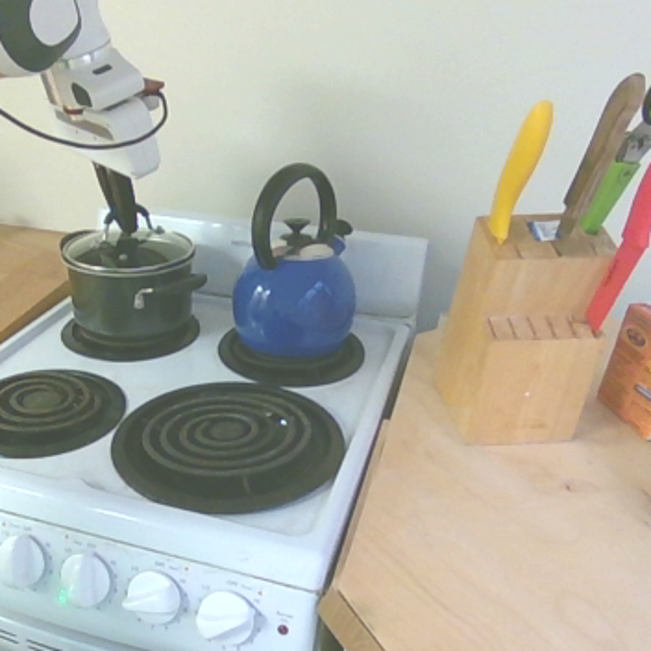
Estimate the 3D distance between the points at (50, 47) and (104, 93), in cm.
7.4
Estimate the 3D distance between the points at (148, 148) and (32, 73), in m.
0.139
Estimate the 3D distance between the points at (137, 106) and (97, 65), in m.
0.059
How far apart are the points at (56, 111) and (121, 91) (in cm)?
16.4
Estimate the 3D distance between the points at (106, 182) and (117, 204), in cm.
2.8
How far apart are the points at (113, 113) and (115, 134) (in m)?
0.020
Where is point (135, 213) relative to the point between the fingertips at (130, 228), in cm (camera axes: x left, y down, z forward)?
-0.9, -1.3, -1.9
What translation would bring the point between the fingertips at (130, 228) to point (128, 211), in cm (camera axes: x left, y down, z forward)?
-0.1, -1.3, -2.7
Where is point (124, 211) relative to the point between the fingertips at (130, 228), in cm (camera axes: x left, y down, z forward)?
0.3, -1.2, -3.1
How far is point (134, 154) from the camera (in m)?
0.772
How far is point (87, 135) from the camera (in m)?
0.831
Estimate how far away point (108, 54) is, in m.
0.766
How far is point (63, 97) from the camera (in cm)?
77.2
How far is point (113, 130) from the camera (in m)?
0.755
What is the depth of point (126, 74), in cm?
75.0
